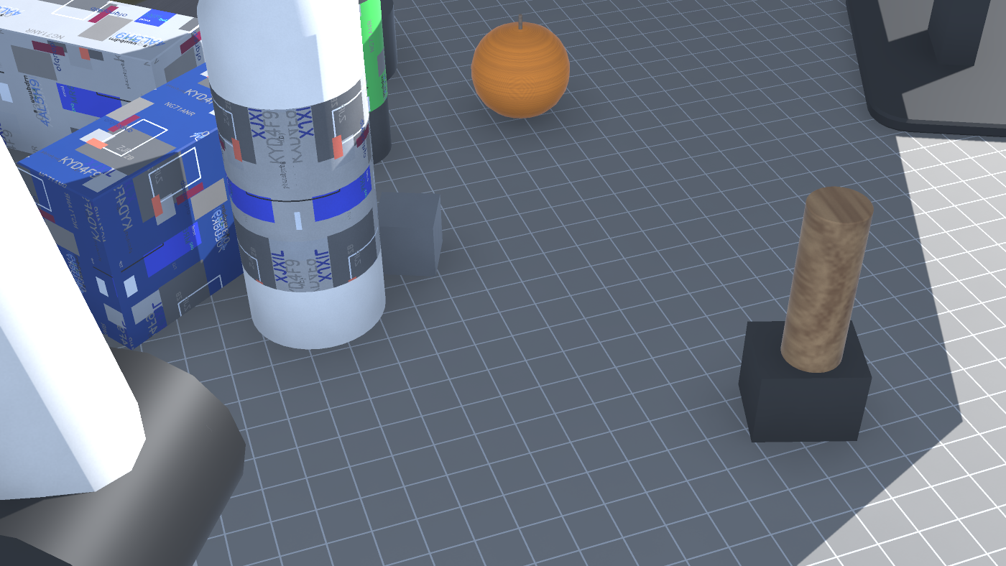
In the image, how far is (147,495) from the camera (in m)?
0.360

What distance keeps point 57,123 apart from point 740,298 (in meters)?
0.450

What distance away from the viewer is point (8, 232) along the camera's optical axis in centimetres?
31.3

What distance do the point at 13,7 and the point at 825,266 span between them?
547 millimetres

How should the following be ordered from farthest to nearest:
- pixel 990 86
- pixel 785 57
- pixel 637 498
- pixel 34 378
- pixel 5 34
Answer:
1. pixel 785 57
2. pixel 990 86
3. pixel 5 34
4. pixel 637 498
5. pixel 34 378

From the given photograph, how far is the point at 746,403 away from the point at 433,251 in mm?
200

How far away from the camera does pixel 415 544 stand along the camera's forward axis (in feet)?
1.854

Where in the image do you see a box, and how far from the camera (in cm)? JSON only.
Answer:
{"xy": [141, 208], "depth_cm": 63.9}

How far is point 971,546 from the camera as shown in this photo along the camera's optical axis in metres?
0.560

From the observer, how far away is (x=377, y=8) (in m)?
0.761

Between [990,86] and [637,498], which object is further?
[990,86]

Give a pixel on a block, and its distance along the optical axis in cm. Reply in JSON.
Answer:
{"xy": [410, 233], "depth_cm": 70.2}

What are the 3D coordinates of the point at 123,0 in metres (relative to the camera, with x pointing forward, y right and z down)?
(0.937, -0.288, -0.215)

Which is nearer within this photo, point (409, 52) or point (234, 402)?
point (234, 402)

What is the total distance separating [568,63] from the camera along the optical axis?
0.842m

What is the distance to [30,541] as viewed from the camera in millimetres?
332

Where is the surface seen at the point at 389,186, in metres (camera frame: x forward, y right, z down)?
(0.795, -0.073, -0.062)

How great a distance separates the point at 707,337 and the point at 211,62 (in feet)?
0.979

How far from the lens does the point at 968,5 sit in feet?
2.829
